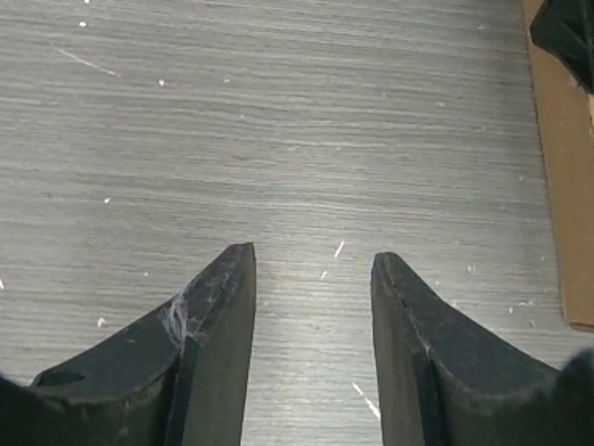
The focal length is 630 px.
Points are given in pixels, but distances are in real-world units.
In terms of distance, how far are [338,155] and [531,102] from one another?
0.410ft

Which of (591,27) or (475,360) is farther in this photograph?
(591,27)

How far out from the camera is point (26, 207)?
340mm

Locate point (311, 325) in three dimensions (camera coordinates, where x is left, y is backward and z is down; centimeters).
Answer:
(-0.8, -35.0, 5.6)

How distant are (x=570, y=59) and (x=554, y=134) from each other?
0.059 m

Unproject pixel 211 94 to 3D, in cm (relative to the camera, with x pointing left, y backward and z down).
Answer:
(4.9, -35.4, -7.3)

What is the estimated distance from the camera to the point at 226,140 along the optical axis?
353mm

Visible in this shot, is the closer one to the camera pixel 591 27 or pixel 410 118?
pixel 591 27

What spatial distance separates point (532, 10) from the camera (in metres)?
0.367

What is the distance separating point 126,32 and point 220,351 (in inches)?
11.51

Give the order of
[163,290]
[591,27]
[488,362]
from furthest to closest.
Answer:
1. [163,290]
2. [591,27]
3. [488,362]

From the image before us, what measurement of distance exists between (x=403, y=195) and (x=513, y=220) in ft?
0.224

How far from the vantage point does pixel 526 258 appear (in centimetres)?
36.5

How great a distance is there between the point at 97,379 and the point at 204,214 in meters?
0.278

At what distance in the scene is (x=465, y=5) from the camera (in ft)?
1.226

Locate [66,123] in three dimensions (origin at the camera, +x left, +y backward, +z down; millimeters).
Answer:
(127, -345, -55)

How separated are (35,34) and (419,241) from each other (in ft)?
0.809

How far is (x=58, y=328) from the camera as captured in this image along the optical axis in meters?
0.337

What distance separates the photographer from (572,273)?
0.350m

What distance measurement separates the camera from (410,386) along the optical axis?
0.090 metres

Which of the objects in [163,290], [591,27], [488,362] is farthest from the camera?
[163,290]

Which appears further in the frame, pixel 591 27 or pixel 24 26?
pixel 24 26

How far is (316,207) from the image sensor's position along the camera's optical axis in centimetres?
35.5
